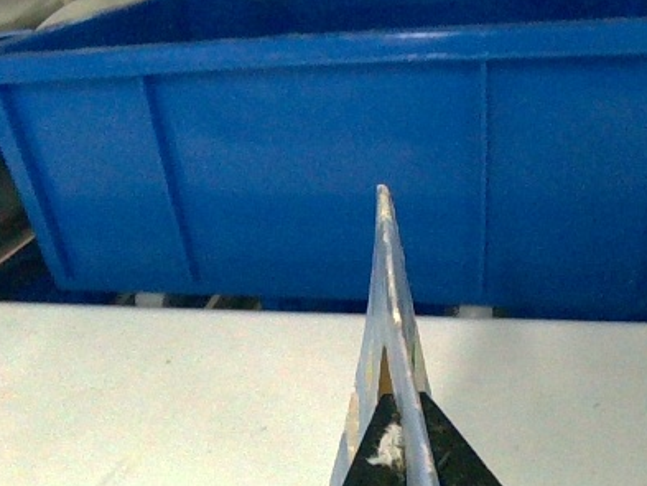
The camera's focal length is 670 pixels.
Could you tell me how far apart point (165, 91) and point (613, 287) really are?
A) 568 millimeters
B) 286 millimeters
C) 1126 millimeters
B) 286 millimeters
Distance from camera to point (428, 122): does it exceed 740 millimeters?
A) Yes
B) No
B) No
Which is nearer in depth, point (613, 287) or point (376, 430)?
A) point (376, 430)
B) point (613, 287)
A) point (376, 430)
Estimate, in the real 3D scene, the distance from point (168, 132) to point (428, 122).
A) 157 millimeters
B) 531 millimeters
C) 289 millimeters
A) 157 millimeters
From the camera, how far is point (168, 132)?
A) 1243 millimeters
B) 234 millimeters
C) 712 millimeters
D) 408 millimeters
D) 408 millimeters
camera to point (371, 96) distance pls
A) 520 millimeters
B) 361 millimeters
B) 361 millimeters
